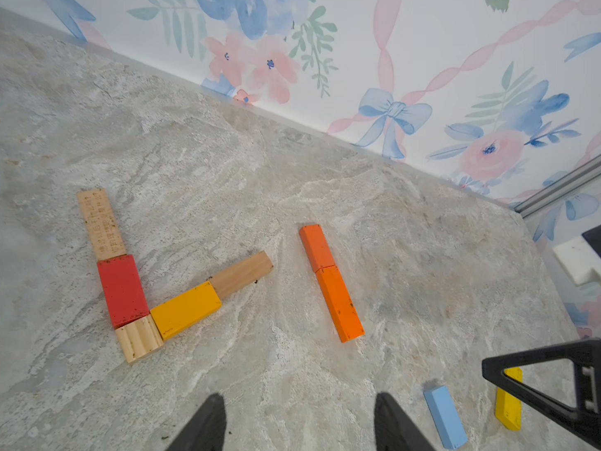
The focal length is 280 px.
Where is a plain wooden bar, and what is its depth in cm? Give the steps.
Pixel: (242, 273)
Edge pixels: (214, 289), (269, 258)
Size in pixels = √((269 − 214)² + (289 − 258)²) = 63 px
Actual size ≈ 7.2 cm
Distance from the camera = focal length × actual size / size in pixels = 280 × 7.2 / 63 = 32.0 cm
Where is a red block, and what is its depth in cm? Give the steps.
Pixel: (122, 291)
Edge pixels: (113, 257), (132, 322)
Size in pixels = √((132 − 113)² + (322 − 257)²) = 68 px
Actual size ≈ 6.1 cm
Distance from the camera = focal length × actual size / size in pixels = 280 × 6.1 / 68 = 25.1 cm
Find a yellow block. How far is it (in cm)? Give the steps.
Pixel: (186, 310)
Edge pixels: (179, 295), (193, 323)
Size in pixels = √((193 − 179)² + (323 − 295)²) = 31 px
Actual size ≈ 2.9 cm
Distance from the camera = focal length × actual size / size in pixels = 280 × 2.9 / 31 = 26.2 cm
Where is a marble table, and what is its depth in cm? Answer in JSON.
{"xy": [41, 124], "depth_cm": 30.3}
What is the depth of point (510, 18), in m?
0.41
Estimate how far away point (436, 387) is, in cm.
36.0
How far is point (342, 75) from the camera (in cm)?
46.4
